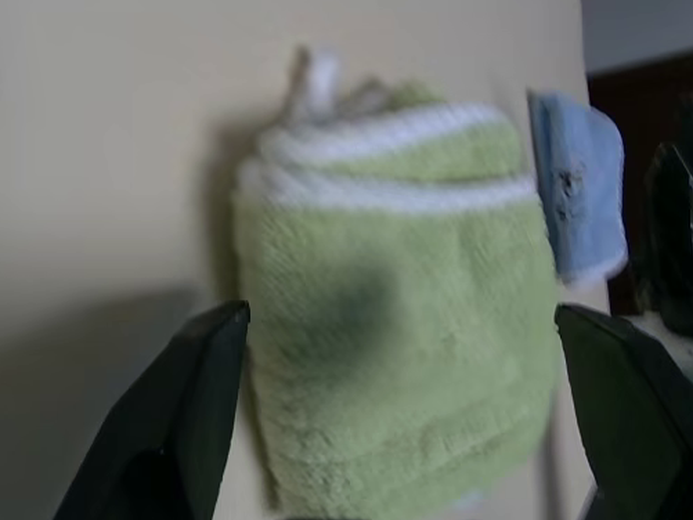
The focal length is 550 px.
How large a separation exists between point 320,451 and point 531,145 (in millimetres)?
378

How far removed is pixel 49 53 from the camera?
11.6cm

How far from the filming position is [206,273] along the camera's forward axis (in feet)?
0.480

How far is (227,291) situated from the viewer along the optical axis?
0.153 m

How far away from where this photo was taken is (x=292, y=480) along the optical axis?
0.157 meters

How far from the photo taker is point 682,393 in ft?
0.272

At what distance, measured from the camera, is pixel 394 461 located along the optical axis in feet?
0.572

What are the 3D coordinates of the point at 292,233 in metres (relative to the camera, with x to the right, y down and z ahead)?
(-0.014, -0.007, 0.148)

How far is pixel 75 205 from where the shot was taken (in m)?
0.119

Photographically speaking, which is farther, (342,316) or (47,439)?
(342,316)

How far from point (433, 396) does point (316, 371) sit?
51 mm

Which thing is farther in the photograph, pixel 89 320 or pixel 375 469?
pixel 375 469

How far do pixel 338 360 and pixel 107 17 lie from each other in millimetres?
107

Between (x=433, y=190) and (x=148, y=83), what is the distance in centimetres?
9.5

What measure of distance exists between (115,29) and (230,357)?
84 millimetres

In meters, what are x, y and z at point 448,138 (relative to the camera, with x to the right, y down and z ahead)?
(0.035, -0.041, 0.187)

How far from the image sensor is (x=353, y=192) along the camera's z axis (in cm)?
15.9

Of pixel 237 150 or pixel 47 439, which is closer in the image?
pixel 47 439

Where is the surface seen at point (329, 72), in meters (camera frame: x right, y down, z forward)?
(-0.006, -0.069, 0.202)

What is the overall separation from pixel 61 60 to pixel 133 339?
2.53 inches

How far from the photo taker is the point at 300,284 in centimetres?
15.1
